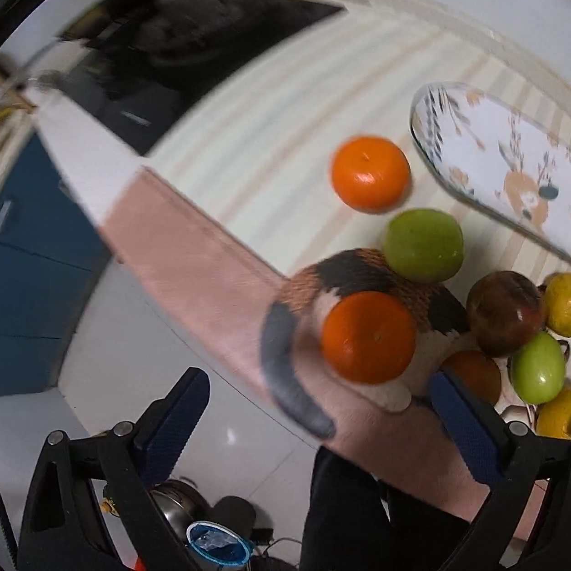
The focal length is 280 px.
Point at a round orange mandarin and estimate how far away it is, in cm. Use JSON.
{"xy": [368, 337], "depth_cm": 16.7}
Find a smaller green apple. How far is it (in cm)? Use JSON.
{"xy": [538, 367], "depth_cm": 15.9}
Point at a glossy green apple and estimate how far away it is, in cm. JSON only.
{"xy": [424, 245], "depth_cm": 17.4}
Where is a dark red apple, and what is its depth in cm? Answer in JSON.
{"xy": [506, 313], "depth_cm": 15.7}
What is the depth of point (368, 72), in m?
0.255
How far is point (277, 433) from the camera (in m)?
0.956
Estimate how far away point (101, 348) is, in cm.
103.1
